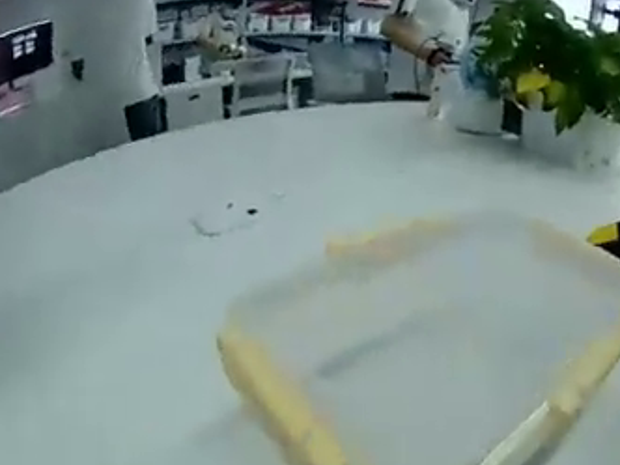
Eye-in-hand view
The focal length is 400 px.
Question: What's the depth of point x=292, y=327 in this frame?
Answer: ~238 mm.

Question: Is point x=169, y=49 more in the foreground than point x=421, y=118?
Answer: No.

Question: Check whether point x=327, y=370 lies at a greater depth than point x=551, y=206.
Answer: No.

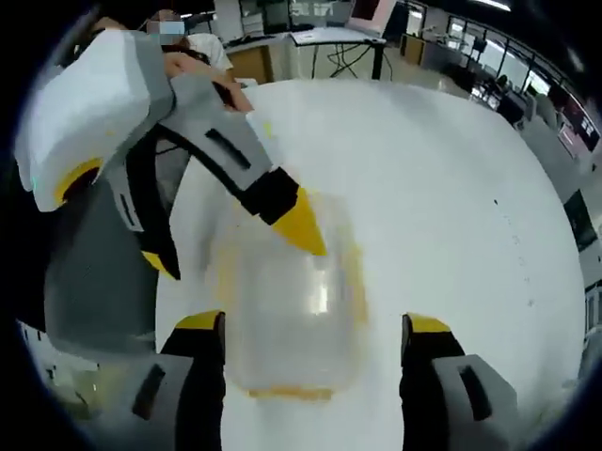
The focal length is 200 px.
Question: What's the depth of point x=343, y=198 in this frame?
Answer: ~266 mm.

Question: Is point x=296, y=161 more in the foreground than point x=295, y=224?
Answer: No.

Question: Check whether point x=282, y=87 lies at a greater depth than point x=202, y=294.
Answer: Yes.

